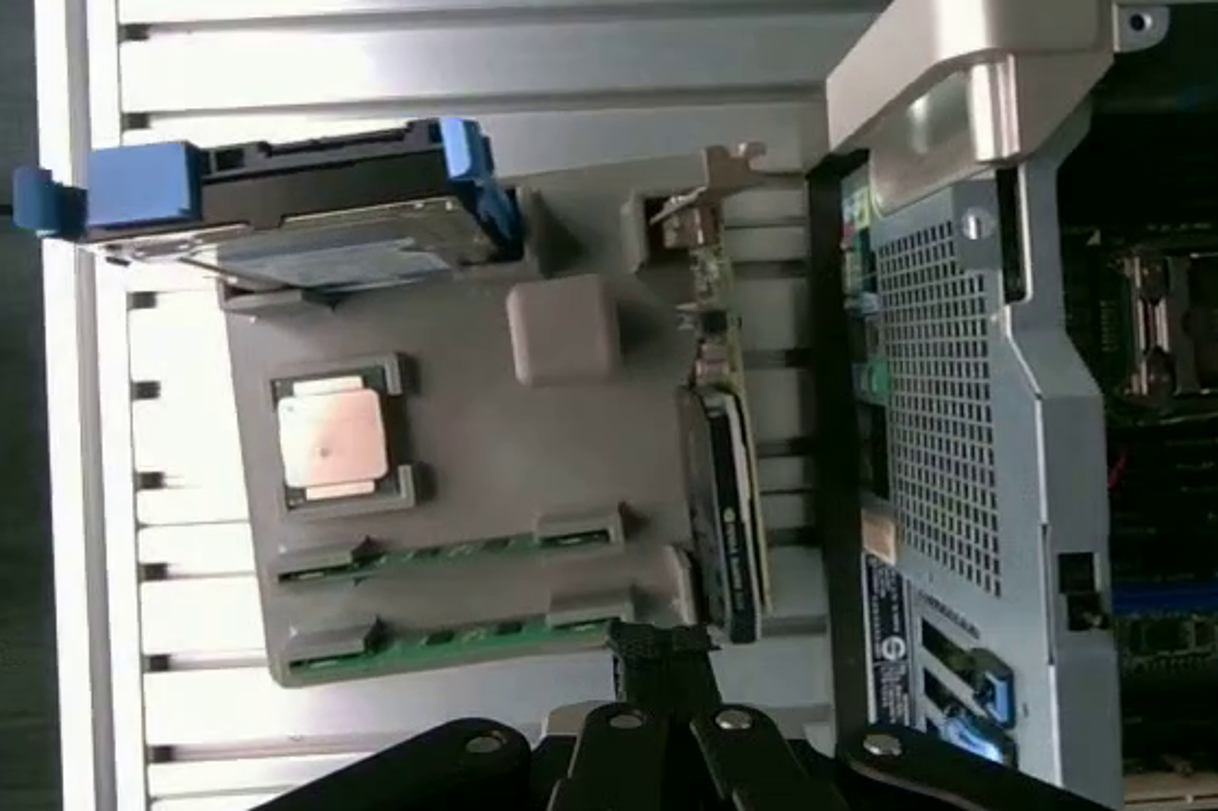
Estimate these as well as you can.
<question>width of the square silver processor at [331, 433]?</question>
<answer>4 centimeters</answer>
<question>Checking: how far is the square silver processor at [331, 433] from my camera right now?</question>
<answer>36 centimeters</answer>
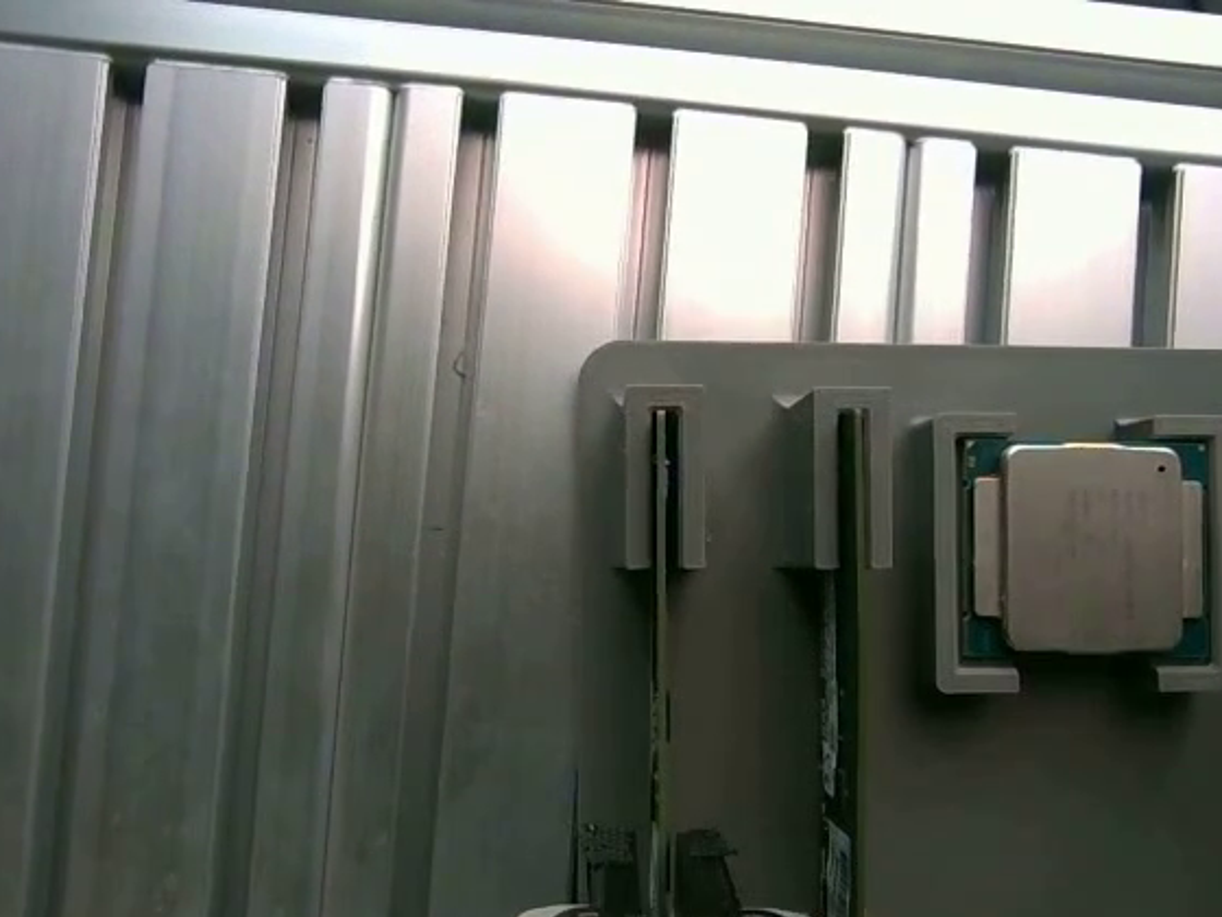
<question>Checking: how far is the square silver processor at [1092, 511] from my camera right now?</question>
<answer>17 centimeters</answer>
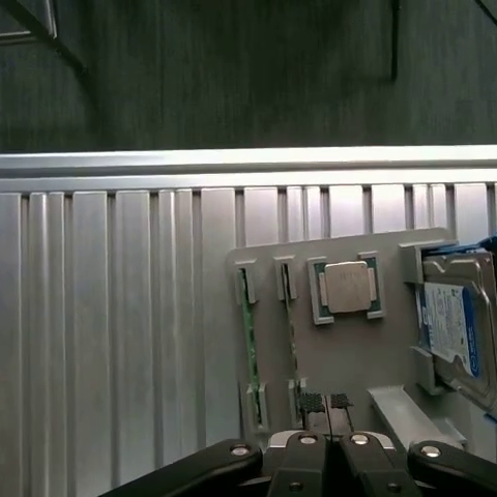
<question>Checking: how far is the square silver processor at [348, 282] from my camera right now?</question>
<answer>36 centimeters</answer>
